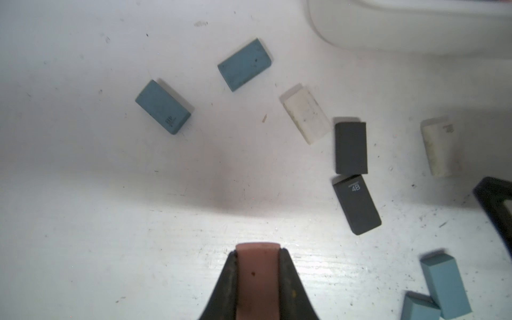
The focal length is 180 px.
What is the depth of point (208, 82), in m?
0.172
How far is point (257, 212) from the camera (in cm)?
16.6
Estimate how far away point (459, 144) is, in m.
0.162
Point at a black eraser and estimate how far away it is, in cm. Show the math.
Position in the image: (351, 189)
Edges: (346, 179), (368, 230)
Apparent size = sqrt((368 - 346)^2 + (230 - 179)^2) = 56 px
Actual size ≈ 4.6 cm
Depth = focal length * actual size / apparent size = 180 * 4.6 / 56 = 14.8 cm
